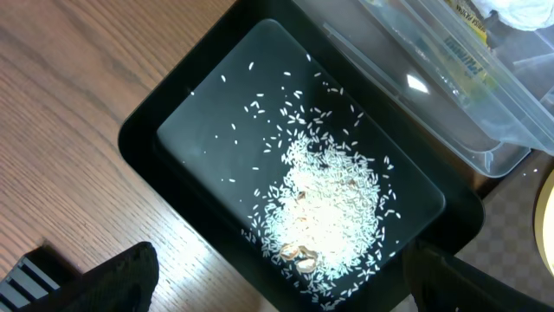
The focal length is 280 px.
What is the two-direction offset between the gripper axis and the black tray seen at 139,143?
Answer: 12.6 centimetres to the left, 2.9 centimetres down
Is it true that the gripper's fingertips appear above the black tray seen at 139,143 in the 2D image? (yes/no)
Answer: no
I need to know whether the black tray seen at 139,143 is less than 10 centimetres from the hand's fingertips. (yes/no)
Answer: no
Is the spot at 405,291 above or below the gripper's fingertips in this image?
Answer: below
